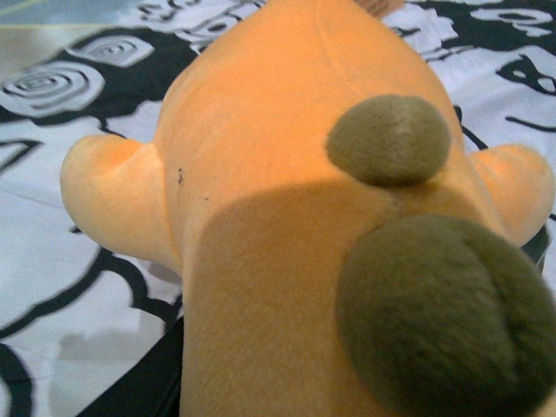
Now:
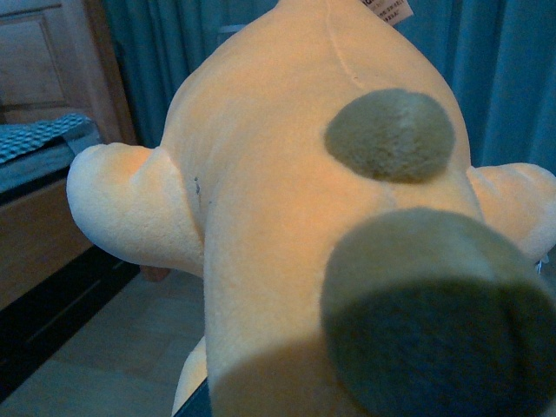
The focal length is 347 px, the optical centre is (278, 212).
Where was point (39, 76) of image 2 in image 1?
out of view
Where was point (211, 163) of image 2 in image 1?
moved
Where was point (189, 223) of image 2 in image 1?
moved
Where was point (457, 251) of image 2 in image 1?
moved
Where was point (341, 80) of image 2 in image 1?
moved
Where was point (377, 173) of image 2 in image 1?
moved
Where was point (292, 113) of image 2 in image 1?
moved
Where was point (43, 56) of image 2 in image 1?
out of view
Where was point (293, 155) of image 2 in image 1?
moved
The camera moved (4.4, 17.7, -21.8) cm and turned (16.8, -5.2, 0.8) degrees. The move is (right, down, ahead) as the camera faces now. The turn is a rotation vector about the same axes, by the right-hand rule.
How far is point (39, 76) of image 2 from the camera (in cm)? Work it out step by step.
Same point in image 1: out of view, so can't triangulate
Depth by eye ~ 93.8 cm
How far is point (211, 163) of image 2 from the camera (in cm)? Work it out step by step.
Same point in image 1: it moved, so can't triangulate
Depth by eye ~ 8.8 cm
